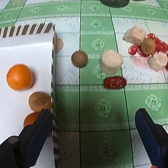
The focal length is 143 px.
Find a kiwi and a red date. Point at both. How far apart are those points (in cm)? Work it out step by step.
Kiwi: pixel (79, 58), depth: about 18.3 cm
Red date: pixel (115, 82), depth: about 17.2 cm
Offset in the image plane: about 5.3 cm
Depth offset = 18.3 - 17.2 = 1.1 cm
Total distance = sqrt(offset in the image plane^2 + depth offset^2) = sqrt(5.3^2 + 1.1^2) = 5.4 cm
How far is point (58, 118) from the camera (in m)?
0.160
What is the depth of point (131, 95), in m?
0.179
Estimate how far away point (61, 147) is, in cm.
14.1
